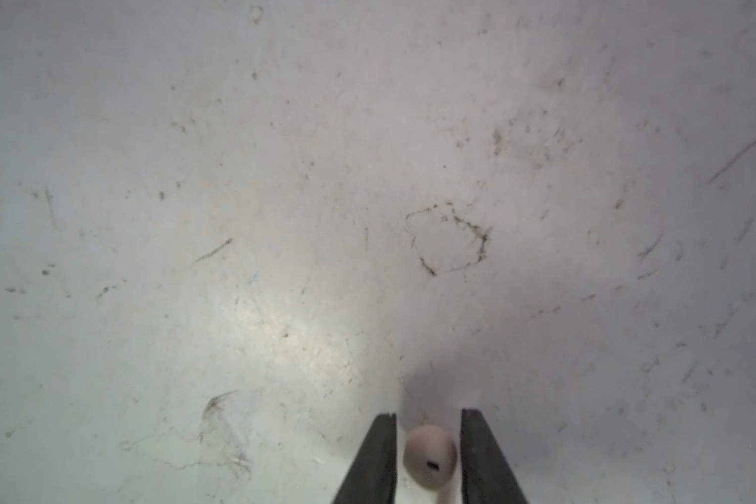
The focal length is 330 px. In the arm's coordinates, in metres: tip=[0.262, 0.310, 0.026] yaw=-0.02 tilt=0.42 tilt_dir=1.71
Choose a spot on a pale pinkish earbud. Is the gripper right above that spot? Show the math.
Pale pinkish earbud: pixel (442, 460)
Going straight down, the gripper lands at: (429, 411)
Offset right in the image ≈ 0.005 m
Offset up in the image ≈ -0.008 m
Image right, in the arm's axes = (cos(yaw), sin(yaw)) = (cos(-0.02), sin(-0.02)) = (1.000, -0.020)
Image up, in the arm's axes = (-sin(yaw), cos(yaw)) = (0.020, 1.000)
Move = offset right · image right + offset up · image up = 0.005 · (1.000, -0.020) + (-0.008) · (0.020, 1.000) = (0.005, -0.008) m
New position = tip + move = (0.262, 0.310) + (0.005, -0.008) = (0.267, 0.302) m
Length of the move = √(0.005² + (-0.008)²) = 0.009 m
Lined up (within 0.02 m)? 0.009 < 0.02, so yes
